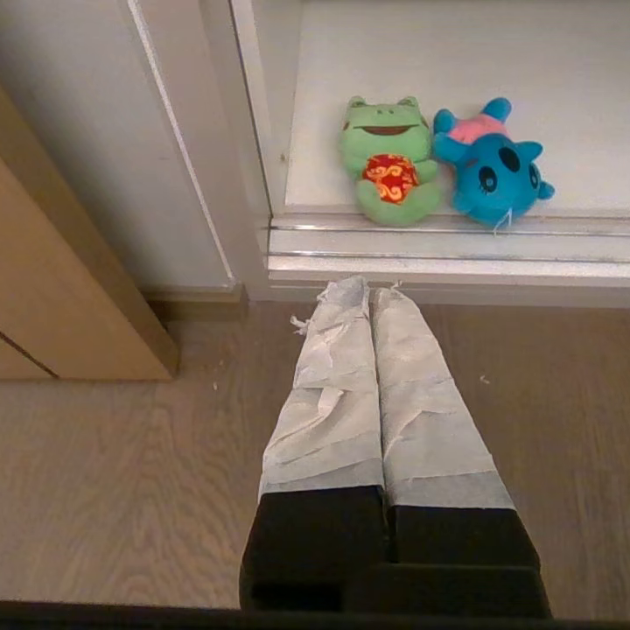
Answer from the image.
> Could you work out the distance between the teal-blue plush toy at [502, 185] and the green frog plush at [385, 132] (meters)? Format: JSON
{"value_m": 0.165}
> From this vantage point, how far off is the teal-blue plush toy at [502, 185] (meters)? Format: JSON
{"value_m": 0.686}
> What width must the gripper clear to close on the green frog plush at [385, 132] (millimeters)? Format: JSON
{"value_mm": 113}
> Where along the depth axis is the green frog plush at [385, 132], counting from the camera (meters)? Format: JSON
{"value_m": 0.736}
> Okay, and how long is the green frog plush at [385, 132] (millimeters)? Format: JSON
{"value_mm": 164}
